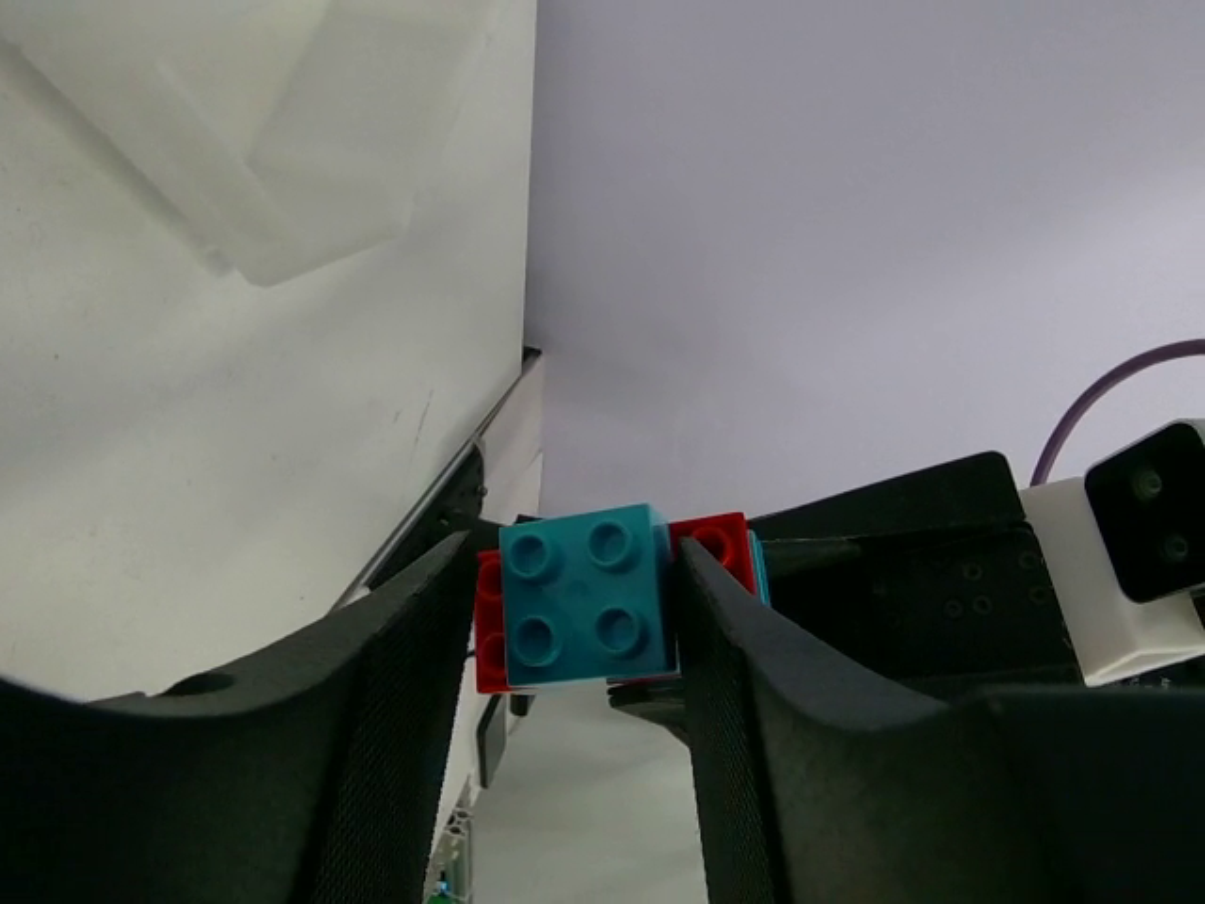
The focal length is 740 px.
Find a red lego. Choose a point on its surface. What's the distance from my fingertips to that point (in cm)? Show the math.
Where the fingertips would meet: at (570, 544), depth: about 14.9 cm
Red lego: at (486, 603), depth: about 16.1 cm
Forward = object depth - fingertip depth = 16.1 - 14.9 = 1.2 cm
Right of the fingertips: about -1.9 cm
Down from the fingertips: about 1.4 cm
Total distance = sqrt(forward^2 + right^2 + down^2) = sqrt(1.2^2 + (-1.9)^2 + 1.4^2) = 2.6 cm
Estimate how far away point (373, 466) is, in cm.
50.2
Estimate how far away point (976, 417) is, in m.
0.741
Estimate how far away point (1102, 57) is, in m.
0.560
